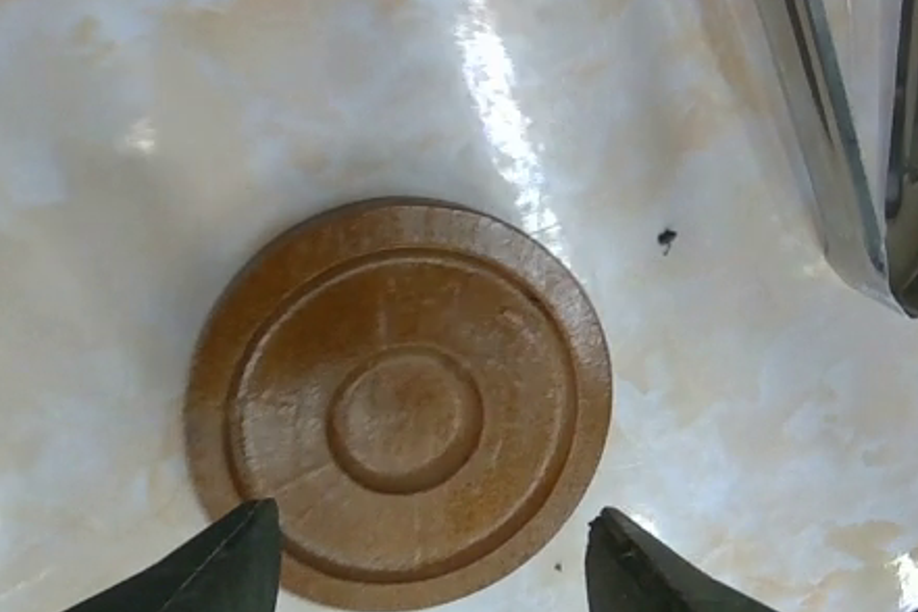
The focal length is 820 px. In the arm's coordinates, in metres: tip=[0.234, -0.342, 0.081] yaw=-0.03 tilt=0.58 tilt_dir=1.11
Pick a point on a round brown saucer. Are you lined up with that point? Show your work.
Round brown saucer: at (400, 375)
Spot straight below the gripper: (365, 419)
Error right in the picture ≈ 0.009 m
Error up in the picture ≈ 0.011 m
Picture right, in the arm's axes = (cos(yaw), sin(yaw)) = (cos(-0.03), sin(-0.03)) = (1.000, -0.030)
Picture up, in the arm's axes = (-sin(yaw), cos(yaw)) = (0.030, 1.000)
Move = error right × picture right + error up × picture up = 0.009 × (1.000, -0.030) + 0.011 × (0.030, 1.000) = (0.009, 0.011) m
New position = tip + move = (0.234, -0.342) + (0.009, 0.011) = (0.243, -0.331) m
Length of the move = √(0.009² + 0.011²) = 0.014 m
Lined up (within 0.02 m)? 0.014 < 0.02, so yes
